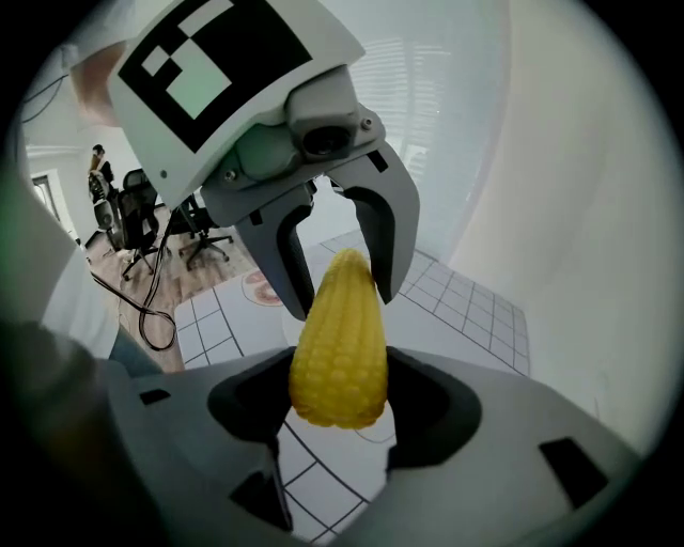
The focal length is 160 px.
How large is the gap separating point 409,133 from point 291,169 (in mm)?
491

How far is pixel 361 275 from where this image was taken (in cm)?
10.7

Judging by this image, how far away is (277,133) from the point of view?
6.7 centimetres

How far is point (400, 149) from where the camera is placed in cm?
40.0

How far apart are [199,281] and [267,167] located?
1546 millimetres

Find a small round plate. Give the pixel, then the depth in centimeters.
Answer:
(258, 287), 29.0 centimeters

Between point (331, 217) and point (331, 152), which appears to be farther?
point (331, 217)

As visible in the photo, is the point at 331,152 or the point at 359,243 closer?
the point at 331,152

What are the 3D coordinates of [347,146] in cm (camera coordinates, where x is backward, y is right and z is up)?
(-7.5, 0.3, 6.8)

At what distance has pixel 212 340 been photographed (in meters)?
0.192

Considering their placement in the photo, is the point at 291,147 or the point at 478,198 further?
the point at 478,198

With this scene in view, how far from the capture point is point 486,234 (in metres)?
0.328

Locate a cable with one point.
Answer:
[144, 311]

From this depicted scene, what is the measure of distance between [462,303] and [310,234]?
75.2 cm

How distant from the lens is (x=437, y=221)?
0.425 m

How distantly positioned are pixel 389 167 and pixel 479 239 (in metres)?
0.415

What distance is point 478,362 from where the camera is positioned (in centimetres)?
20.0

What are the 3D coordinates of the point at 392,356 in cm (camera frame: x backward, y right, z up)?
(-6.1, 2.1, -3.7)

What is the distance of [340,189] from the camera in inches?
3.86
